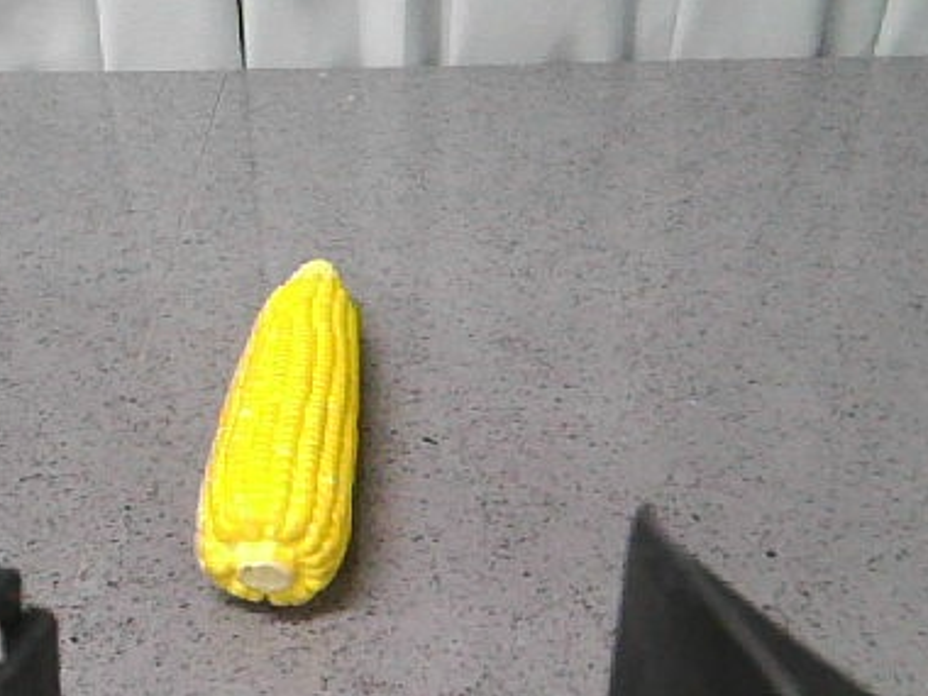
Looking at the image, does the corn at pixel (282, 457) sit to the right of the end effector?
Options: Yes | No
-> No
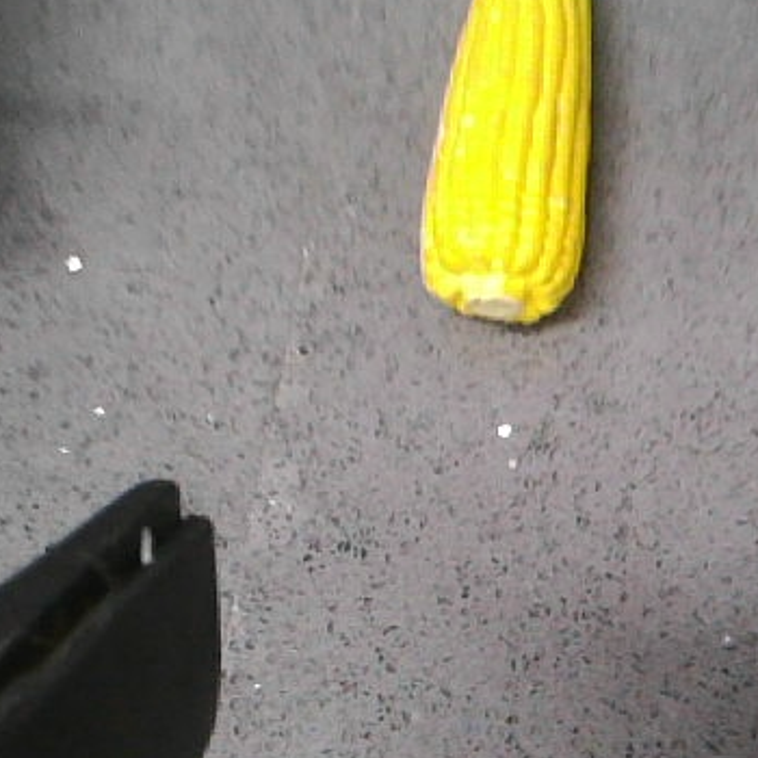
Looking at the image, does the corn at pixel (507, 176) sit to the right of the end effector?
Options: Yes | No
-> No
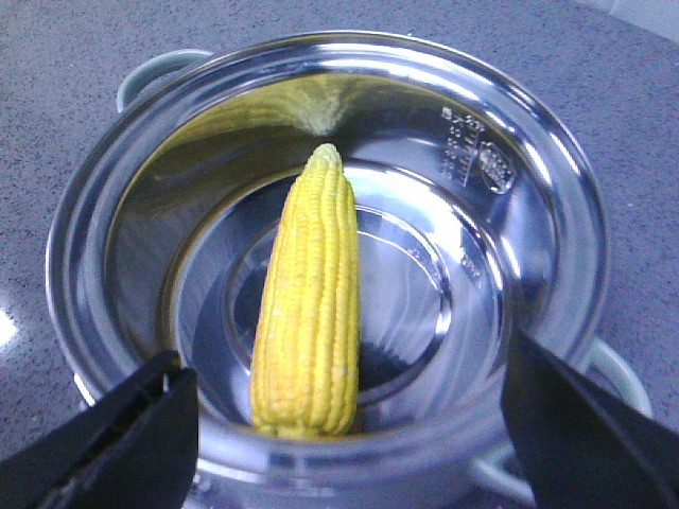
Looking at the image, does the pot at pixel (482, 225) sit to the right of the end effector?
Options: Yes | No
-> Yes
